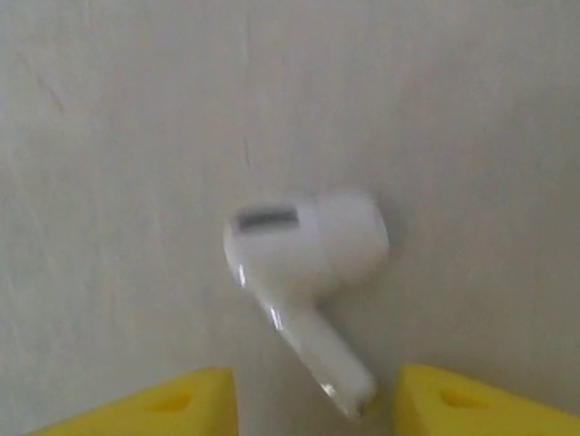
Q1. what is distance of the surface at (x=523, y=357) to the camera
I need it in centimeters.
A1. 9.0 centimeters

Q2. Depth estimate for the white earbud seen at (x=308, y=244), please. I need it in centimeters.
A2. 10.0 centimeters

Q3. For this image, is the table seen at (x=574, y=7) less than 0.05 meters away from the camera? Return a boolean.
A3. false

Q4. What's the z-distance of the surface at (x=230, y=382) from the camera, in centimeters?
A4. 9.0 centimeters

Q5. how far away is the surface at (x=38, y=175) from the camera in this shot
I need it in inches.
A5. 4.8 inches

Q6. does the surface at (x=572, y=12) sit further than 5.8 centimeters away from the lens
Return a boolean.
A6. true

